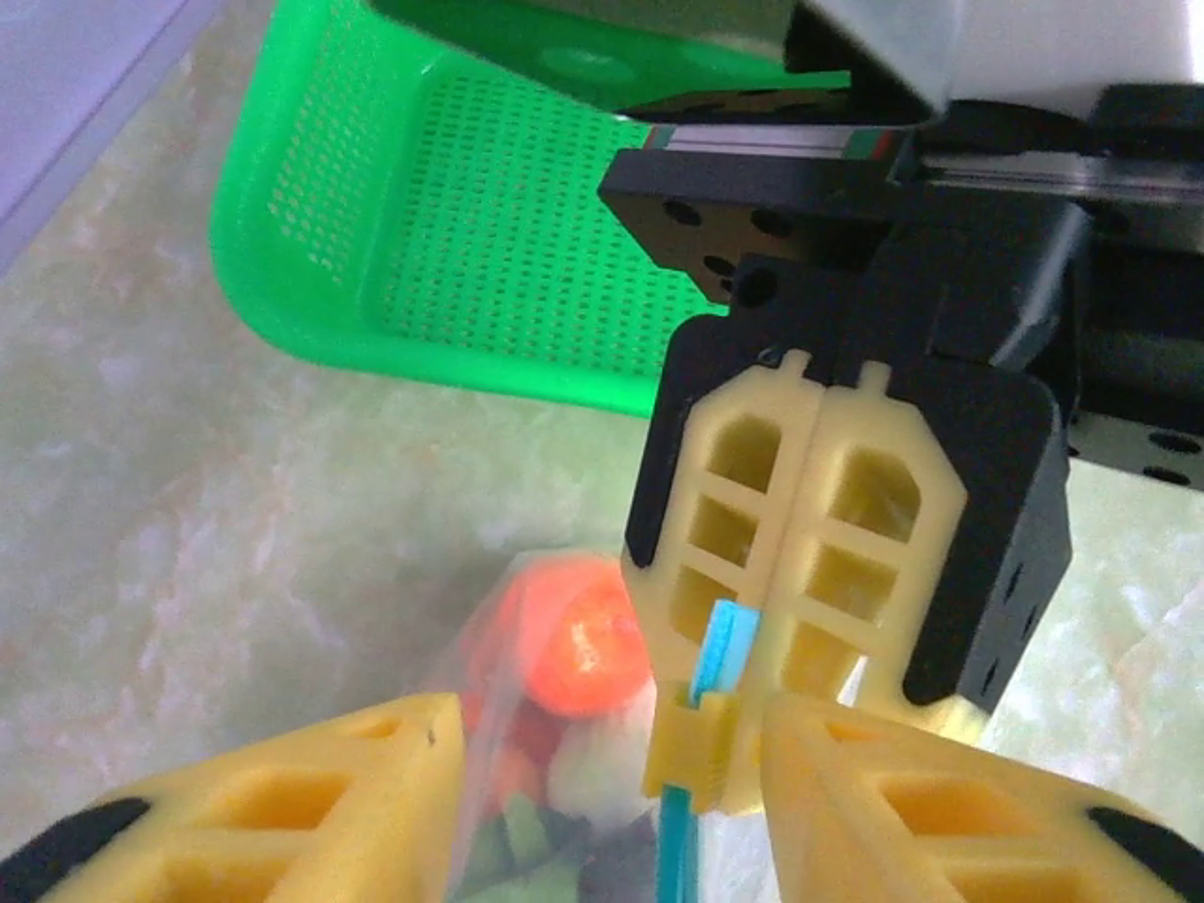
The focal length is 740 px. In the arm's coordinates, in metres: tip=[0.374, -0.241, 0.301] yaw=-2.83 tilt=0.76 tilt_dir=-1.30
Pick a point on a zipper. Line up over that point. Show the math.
Zipper: pixel (721, 649)
Going straight down, the gripper lands at: (588, 650)
Gap right in the picture ≈ 0.015 m
Gap up in the picture ≈ 0.005 m
Picture right, in the arm's axes = (cos(yaw), sin(yaw)) = (cos(-2.83), sin(-2.83)) = (-0.952, -0.307)
Picture up, in the arm's axes = (-sin(yaw), cos(yaw)) = (0.307, -0.952)
Move = gap right × picture right + gap up × picture up = 0.015 × (-0.952, -0.307) + 0.005 × (0.307, -0.952) = (-0.013, -0.009) m
Target = tip + move = (0.374, -0.241) + (-0.013, -0.009) = (0.361, -0.250) m
Length of the move = √((-0.013)² + (-0.009)²) = 0.016 m
Lined up to begin with (within 0.02 m)? 0.016 < 0.02, so yes
